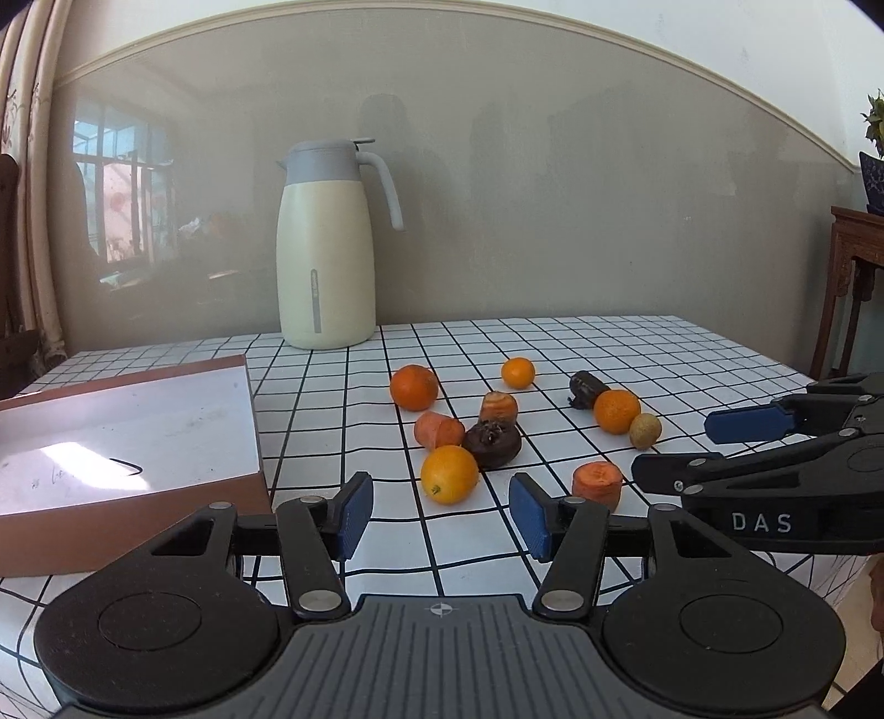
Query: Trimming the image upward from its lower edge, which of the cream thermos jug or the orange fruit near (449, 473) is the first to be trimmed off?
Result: The orange fruit.
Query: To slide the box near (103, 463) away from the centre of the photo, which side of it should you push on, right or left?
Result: Right.
